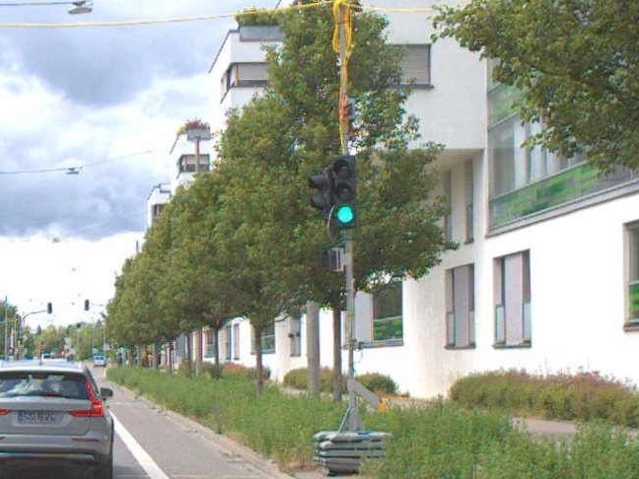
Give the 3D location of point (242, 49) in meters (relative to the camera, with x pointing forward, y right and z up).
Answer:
(79.05, -3.83, 8.84)

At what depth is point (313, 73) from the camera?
2775 centimetres

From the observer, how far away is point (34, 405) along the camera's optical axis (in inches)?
718

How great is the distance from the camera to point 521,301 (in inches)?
1663

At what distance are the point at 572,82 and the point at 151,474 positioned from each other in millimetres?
11224

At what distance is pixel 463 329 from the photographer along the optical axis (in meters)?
47.9

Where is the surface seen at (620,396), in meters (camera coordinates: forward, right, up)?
(30.73, 5.57, -2.82)

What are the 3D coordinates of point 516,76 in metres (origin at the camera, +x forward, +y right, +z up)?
(11.72, 1.37, 1.09)

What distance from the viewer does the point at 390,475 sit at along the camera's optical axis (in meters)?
16.3

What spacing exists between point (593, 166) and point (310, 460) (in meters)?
11.2

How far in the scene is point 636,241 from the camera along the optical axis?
34.5 m

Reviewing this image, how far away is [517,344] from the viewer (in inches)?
1677

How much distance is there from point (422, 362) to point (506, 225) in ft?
33.7

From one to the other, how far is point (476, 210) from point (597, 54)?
116 ft

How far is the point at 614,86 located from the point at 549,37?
1.56 m

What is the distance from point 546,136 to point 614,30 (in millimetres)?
1658

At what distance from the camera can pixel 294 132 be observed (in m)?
27.5

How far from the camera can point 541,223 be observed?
40270 mm
